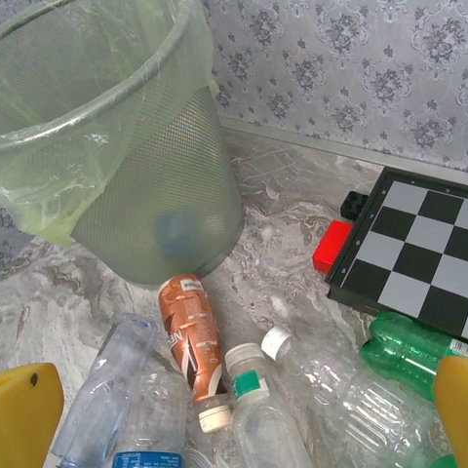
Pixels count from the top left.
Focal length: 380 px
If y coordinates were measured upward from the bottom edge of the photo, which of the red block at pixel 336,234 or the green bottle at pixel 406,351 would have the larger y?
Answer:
the red block
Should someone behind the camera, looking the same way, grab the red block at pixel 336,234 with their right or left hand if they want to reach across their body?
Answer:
left
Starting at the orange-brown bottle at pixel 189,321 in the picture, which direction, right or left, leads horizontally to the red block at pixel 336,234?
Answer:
right
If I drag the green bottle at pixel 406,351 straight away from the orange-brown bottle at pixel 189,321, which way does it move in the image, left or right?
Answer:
right
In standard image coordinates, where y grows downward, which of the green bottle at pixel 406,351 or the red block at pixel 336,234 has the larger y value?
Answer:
the green bottle
